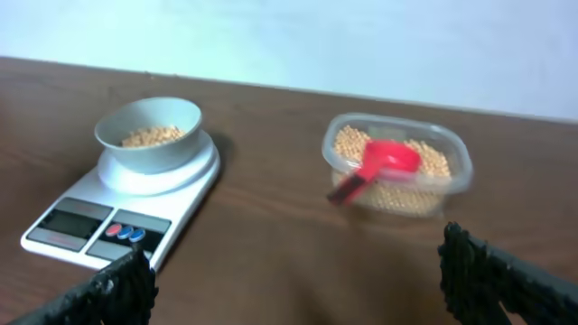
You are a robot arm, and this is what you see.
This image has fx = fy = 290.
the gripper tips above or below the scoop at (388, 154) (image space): below
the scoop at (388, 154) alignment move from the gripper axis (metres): right: 0.112 and down: 0.057
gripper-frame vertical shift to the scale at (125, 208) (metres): down: 0.111
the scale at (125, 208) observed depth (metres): 0.324
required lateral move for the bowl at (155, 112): left
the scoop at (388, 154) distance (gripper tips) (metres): 0.260
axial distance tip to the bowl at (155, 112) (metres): 0.316
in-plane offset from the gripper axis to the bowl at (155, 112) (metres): left: 0.179 and down: 0.033
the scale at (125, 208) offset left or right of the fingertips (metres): left: 0.180
